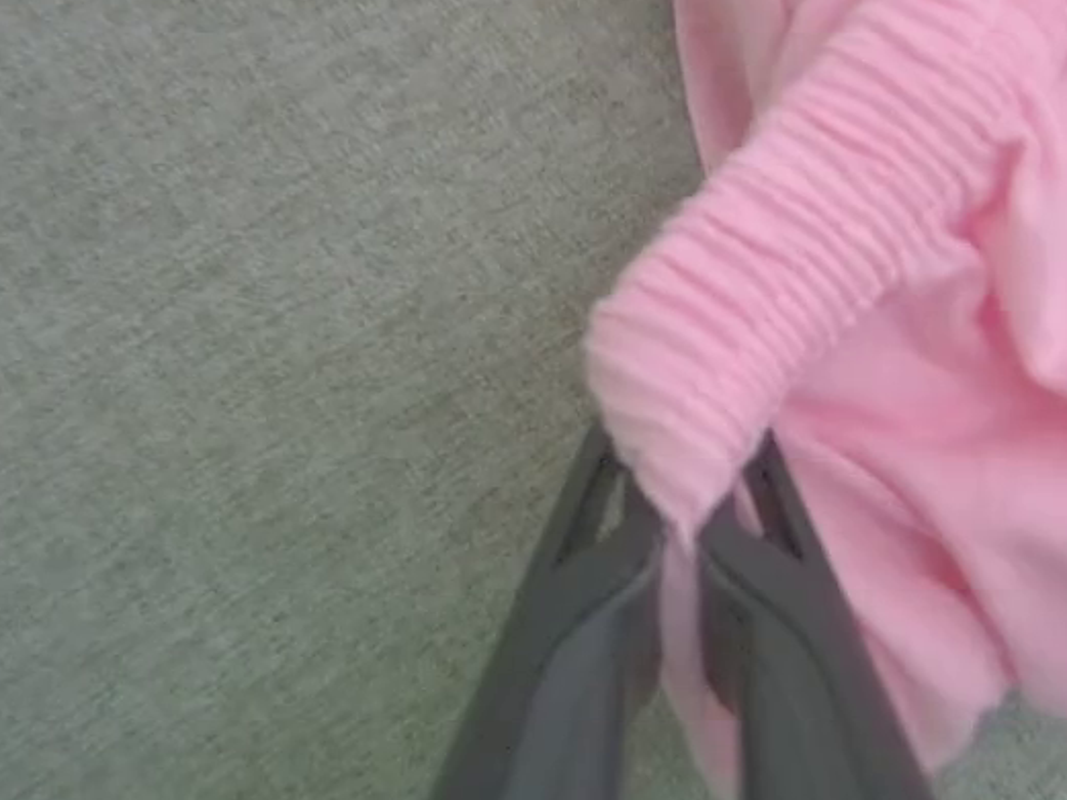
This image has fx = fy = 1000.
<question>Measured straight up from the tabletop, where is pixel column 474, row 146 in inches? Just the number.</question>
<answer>0.0</answer>
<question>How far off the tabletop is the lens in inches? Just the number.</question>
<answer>5.2</answer>
